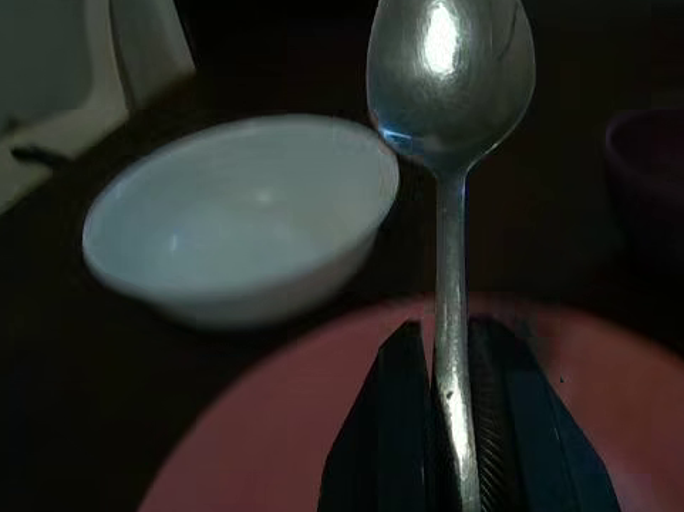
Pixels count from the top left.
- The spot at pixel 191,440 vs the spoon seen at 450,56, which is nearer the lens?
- The spoon seen at 450,56
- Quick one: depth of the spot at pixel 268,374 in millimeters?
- 211 millimetres
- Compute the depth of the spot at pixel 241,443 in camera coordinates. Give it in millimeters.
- 195 millimetres
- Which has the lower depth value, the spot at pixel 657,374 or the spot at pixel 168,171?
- The spot at pixel 657,374
